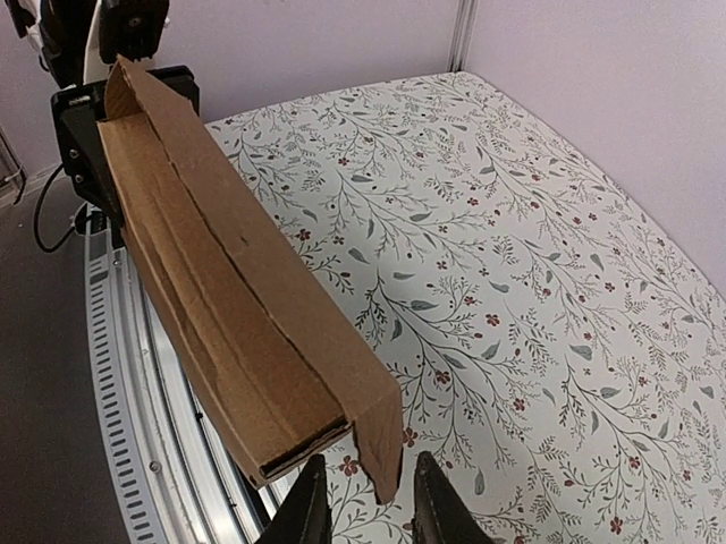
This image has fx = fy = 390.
Does the cardboard at 284,374 lie left or right of the jaws? Reply in plain English. Answer: In the photo, the cardboard at 284,374 is found to the left of the gripper.
if the hand moves 4 cm straight ahead, does it still fall short of the cardboard at 284,374
Reply YES or NO. Answer: NO
